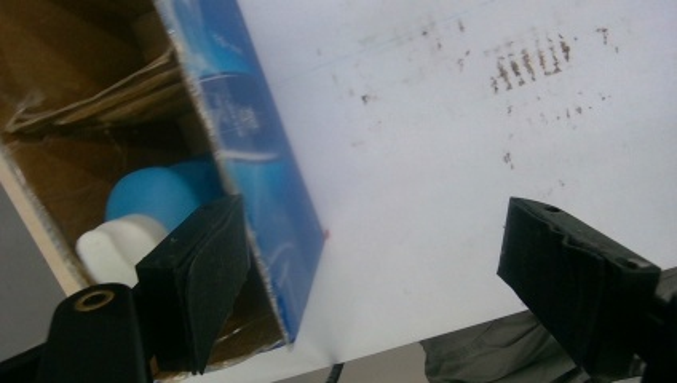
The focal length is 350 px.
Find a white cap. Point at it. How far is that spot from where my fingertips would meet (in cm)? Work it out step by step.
Where the fingertips would meet: at (370, 211), depth: about 11.2 cm
White cap: at (110, 248), depth: about 13.8 cm
Forward = object depth - fingertip depth = 13.8 - 11.2 = 2.6 cm
Right of the fingertips: about -10.2 cm
Down from the fingertips: about 1.6 cm
Distance = sqrt(forward^2 + right^2 + down^2) = sqrt(2.6^2 + (-10.2)^2 + 1.6^2) = 10.6 cm
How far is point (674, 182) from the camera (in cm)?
32.4
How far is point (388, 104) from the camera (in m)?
0.315
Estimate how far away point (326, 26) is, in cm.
30.2
